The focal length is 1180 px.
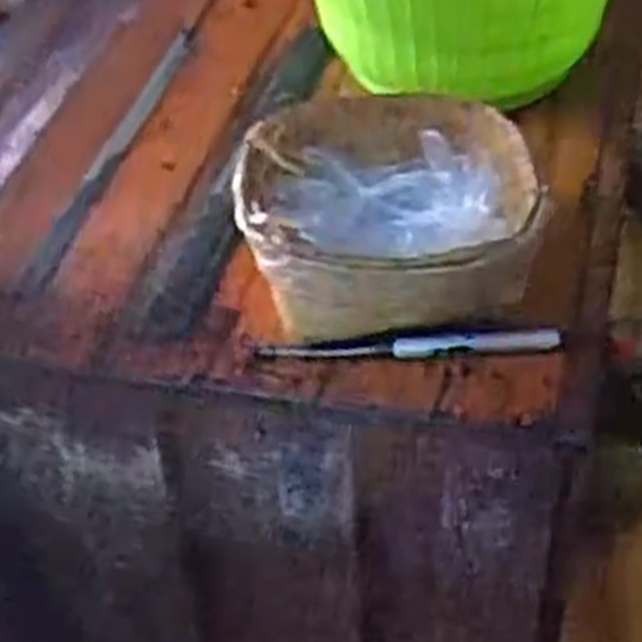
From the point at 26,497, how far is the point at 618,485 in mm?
922

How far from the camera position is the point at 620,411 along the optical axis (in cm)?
165.2

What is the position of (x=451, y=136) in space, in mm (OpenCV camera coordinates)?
(107, -151, 964)

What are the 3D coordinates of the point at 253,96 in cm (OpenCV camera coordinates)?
(-6.5, -21.6, 114.6)

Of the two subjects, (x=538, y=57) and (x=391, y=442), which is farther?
(x=538, y=57)

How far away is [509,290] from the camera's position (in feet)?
2.843

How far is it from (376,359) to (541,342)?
127 millimetres

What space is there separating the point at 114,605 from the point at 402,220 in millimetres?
469

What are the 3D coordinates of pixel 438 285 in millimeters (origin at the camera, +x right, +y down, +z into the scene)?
(85, -25, 848)

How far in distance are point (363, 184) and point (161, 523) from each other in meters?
0.342

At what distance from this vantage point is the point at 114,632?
116.1 centimetres

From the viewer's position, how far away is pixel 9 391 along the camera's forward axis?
1035 millimetres

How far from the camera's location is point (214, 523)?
102.9 cm

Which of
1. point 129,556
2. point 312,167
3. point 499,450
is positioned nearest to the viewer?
point 499,450

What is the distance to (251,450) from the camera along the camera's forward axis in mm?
935

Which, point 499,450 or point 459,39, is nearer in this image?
point 499,450

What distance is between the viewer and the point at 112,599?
1.136m

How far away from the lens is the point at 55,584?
1.127 metres

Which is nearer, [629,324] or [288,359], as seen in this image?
[288,359]

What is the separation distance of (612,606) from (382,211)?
0.924 metres

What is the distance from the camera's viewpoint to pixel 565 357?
2.877 feet

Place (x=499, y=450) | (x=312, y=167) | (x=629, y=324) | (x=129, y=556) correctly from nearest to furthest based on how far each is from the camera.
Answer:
(x=499, y=450) < (x=312, y=167) < (x=129, y=556) < (x=629, y=324)

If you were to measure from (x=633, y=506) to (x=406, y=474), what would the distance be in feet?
2.761
